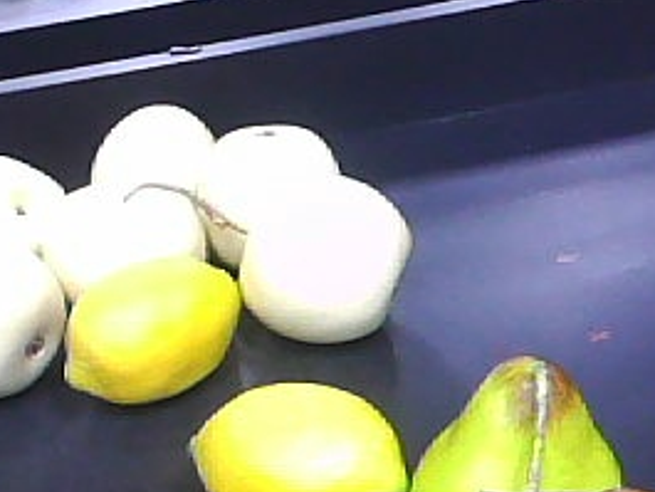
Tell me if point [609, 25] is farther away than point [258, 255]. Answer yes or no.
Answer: yes
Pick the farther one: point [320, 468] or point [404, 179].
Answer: point [404, 179]
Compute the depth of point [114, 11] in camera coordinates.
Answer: roughly 34.9 inches
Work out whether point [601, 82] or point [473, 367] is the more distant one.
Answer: point [601, 82]
